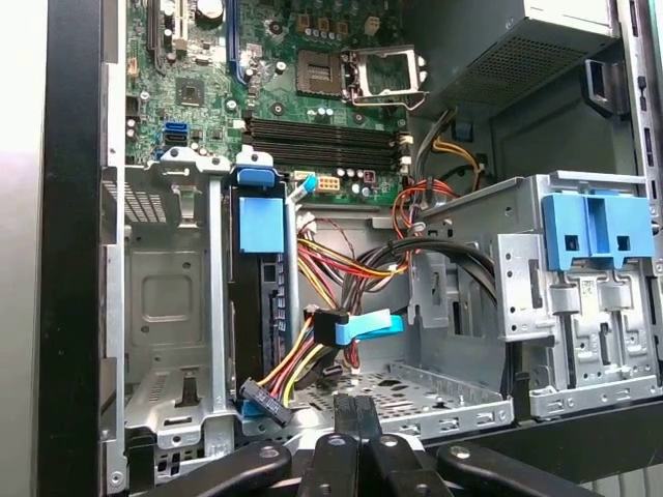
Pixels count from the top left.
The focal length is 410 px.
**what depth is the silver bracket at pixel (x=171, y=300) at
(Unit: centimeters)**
31.8 centimeters.

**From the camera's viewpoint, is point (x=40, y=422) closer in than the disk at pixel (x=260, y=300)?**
Yes.

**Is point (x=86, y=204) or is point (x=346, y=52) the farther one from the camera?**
Point (x=346, y=52).

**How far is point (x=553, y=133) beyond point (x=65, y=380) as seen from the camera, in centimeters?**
21.0 centimeters.

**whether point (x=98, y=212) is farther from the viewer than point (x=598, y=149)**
No.

